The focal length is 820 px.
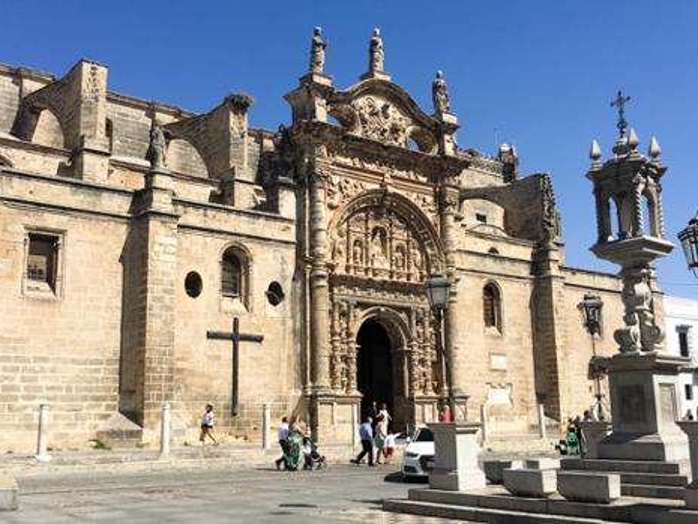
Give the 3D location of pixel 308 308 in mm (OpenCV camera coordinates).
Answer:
(-1292, 1479, 26003)

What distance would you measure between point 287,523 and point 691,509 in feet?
15.1

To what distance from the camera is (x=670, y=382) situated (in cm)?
1183

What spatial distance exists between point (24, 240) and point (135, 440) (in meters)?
5.79

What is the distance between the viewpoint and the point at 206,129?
29.7 m

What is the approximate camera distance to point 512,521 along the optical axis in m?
10.1

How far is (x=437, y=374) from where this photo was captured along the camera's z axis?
29261mm

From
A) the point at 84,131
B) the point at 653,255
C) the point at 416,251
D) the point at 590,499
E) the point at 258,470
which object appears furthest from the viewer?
the point at 416,251

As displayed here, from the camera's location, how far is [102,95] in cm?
2580

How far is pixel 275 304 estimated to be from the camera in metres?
25.6

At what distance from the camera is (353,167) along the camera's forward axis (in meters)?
28.3

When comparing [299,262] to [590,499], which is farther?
[299,262]

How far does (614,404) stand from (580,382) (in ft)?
77.8

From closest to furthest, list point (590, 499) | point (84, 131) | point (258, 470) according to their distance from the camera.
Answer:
point (590, 499) < point (258, 470) < point (84, 131)

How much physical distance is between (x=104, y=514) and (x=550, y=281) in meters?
25.8

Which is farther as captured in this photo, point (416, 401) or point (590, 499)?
point (416, 401)

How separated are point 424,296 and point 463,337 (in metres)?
2.17

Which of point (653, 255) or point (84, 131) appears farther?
point (84, 131)

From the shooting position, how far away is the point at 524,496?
10699 mm

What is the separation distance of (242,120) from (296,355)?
28.6 feet

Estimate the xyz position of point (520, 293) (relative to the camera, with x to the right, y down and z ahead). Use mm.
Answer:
(6880, 1268, 33184)

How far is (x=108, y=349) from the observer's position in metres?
21.5

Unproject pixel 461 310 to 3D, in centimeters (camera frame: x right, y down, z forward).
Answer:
(418, 178, 3058)
